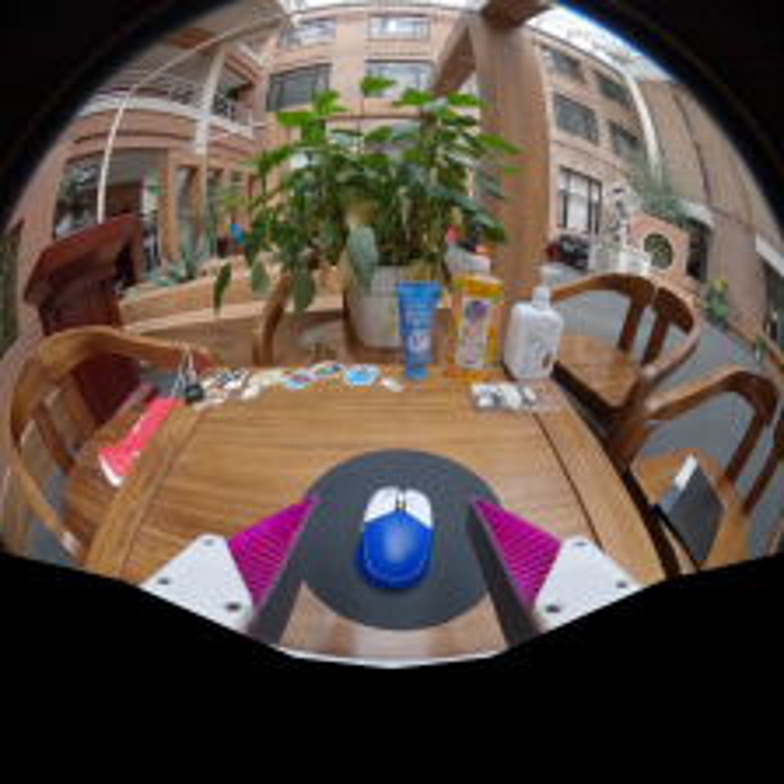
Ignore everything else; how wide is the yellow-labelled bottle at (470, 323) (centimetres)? 7.1 centimetres
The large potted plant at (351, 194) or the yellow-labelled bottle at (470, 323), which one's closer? the yellow-labelled bottle
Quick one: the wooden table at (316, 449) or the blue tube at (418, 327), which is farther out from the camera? the blue tube
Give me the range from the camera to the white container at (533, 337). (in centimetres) 46.1 centimetres
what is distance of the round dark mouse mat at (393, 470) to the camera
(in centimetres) 33.8 centimetres
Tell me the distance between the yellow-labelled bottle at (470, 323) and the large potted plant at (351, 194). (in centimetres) 52.3 centimetres
